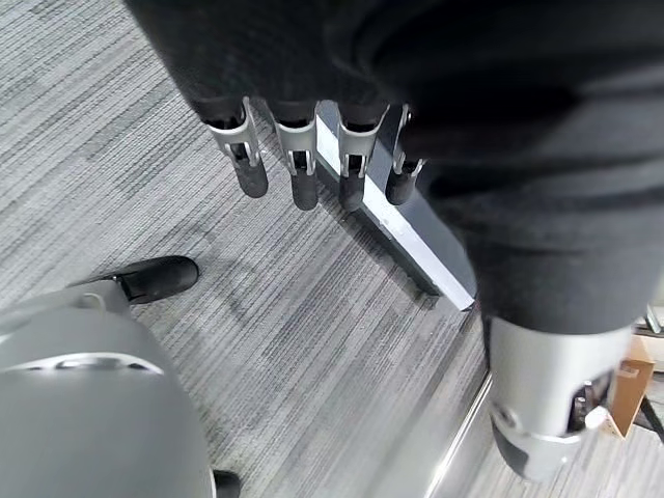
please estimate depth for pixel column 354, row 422 66.3 centimetres.
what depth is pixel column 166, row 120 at 53.0 centimetres.
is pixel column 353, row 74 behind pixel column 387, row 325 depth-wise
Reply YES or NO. NO.
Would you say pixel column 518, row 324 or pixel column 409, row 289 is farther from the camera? Pixel column 409, row 289.
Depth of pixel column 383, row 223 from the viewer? 53.9 centimetres.
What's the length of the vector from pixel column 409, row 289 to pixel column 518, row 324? 64.2 centimetres.
